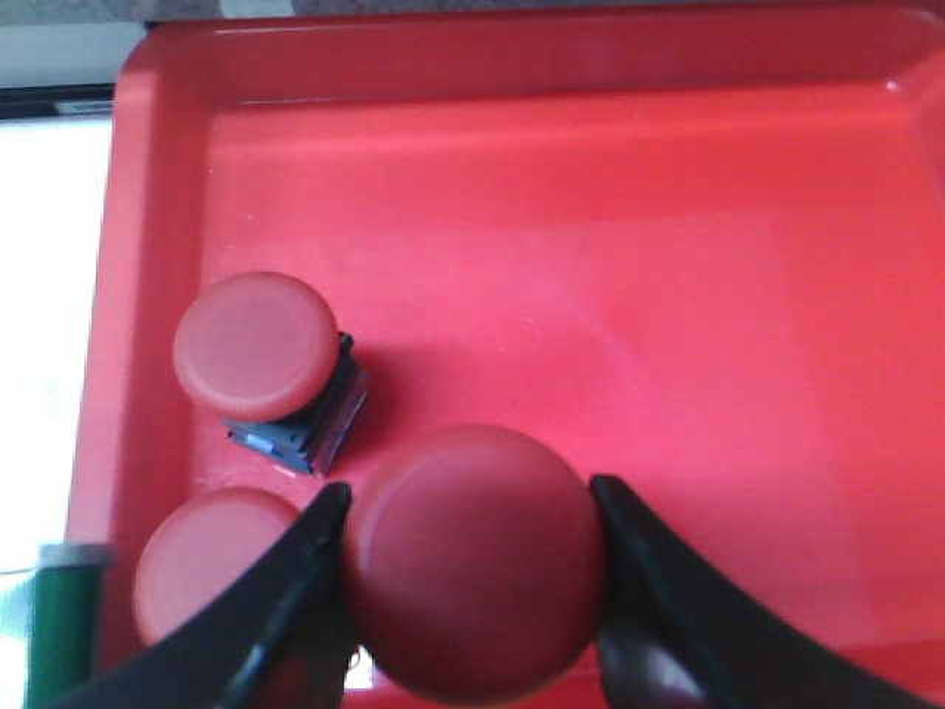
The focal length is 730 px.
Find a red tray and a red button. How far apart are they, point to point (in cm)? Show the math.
Red tray: pixel (635, 237), depth ≈ 27.8 cm
Red button: pixel (257, 338), depth ≈ 17.6 cm
Difference across the image ≈ 12.1 cm
Depth difference = 27.8 − 17.6 = 10.2 cm
Straight-line distance = √(difference across the image² + depth difference²) = √(12.1² + 10.2²) = 15.8 cm
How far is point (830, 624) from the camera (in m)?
0.224
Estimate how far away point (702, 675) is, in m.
0.065
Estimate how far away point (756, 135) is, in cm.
29.7
